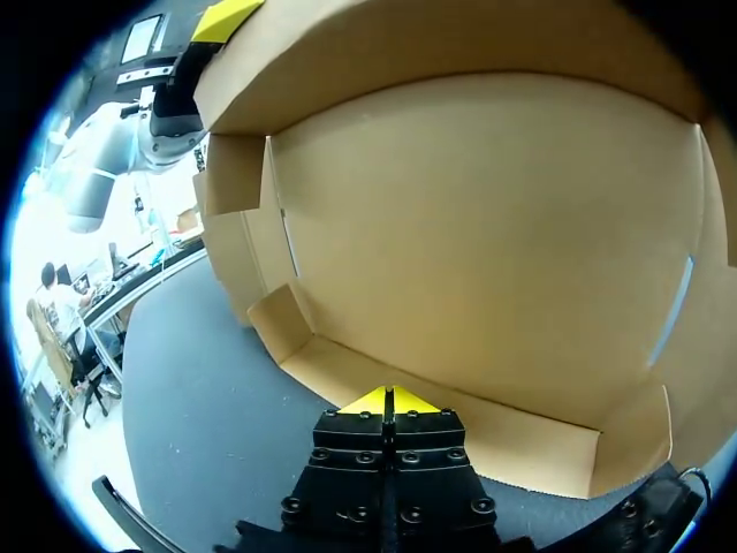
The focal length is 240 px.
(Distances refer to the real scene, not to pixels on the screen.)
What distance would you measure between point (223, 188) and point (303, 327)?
4.27 inches

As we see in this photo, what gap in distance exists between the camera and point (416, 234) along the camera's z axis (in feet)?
0.326

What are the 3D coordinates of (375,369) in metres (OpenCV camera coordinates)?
(-0.006, 0.044, 0.140)

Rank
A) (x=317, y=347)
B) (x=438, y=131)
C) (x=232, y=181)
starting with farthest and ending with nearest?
(x=317, y=347), (x=232, y=181), (x=438, y=131)

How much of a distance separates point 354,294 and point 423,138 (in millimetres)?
87

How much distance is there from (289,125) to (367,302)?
0.110 m

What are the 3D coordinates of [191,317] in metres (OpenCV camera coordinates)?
(-0.229, 0.026, 0.217)

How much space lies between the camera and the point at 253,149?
105mm

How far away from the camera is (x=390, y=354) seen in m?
0.138

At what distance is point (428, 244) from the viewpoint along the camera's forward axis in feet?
0.323

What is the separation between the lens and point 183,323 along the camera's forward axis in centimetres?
20.9

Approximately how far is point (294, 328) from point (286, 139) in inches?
4.87

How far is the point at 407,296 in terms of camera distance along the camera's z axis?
11.5 centimetres

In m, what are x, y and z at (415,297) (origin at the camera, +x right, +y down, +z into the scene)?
(0.014, 0.001, 0.113)

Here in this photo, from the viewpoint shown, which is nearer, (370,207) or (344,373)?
(370,207)

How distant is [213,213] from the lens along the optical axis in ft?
0.329

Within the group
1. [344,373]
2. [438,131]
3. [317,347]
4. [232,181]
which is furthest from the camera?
[317,347]

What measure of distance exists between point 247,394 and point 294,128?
0.522 feet

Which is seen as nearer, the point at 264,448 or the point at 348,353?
the point at 264,448

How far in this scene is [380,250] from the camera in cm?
11.2

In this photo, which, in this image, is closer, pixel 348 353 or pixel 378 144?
pixel 378 144

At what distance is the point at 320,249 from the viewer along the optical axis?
13.2 centimetres
